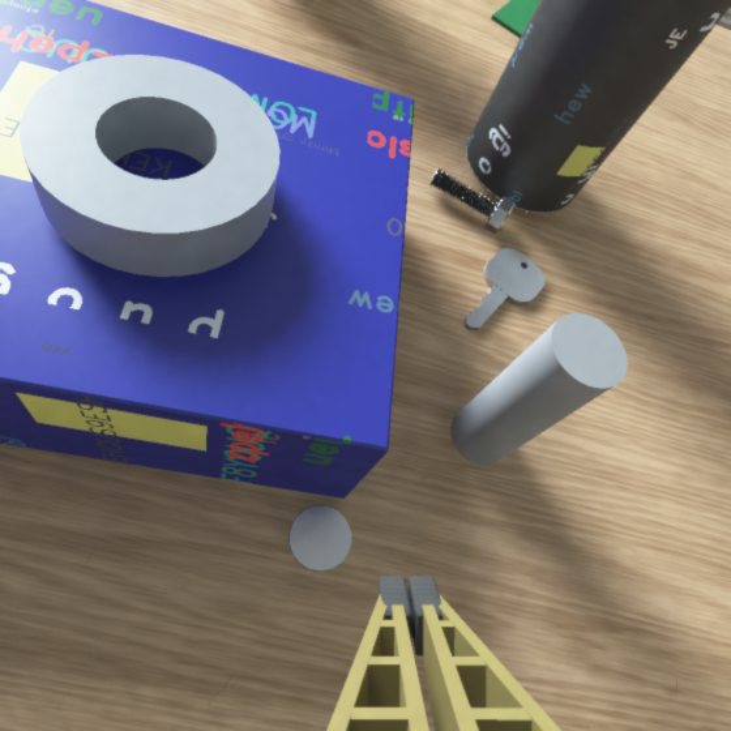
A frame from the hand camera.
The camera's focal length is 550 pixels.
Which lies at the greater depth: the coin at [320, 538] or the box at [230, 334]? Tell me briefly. The coin sits farther back.
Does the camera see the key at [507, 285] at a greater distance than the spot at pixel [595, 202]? no
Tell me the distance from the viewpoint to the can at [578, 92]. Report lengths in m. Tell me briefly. Estimated at 0.230 meters.
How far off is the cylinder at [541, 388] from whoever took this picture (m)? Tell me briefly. Roughly 0.166 meters from the viewpoint.
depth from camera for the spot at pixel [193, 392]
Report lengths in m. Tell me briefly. I'd say 0.144 meters.
